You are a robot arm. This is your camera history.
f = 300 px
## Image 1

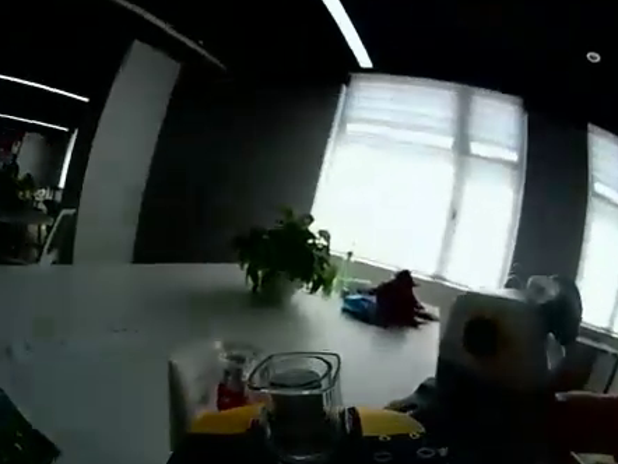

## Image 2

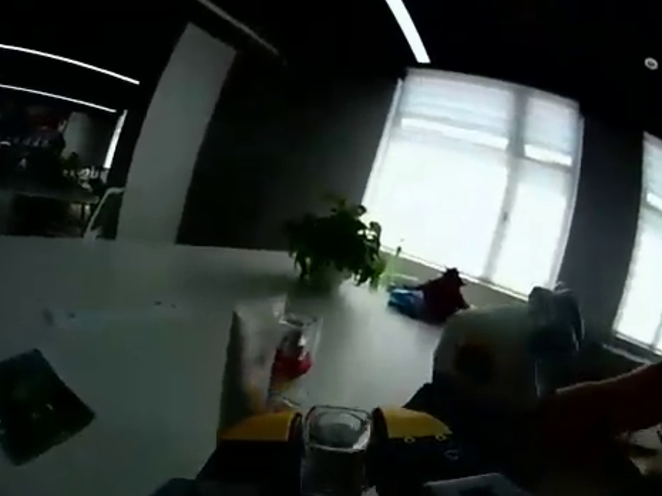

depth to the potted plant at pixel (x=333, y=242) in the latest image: 3 feet
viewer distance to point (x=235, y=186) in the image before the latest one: 10 feet
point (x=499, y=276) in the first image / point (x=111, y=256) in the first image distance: 12 feet
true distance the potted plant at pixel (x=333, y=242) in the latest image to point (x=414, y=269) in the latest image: 5 feet
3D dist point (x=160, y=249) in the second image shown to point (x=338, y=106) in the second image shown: 8 feet
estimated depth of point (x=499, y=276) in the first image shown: 7 feet
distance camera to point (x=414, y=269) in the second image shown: 8 feet
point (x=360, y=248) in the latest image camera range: 3 feet
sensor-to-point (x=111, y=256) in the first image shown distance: 8 feet
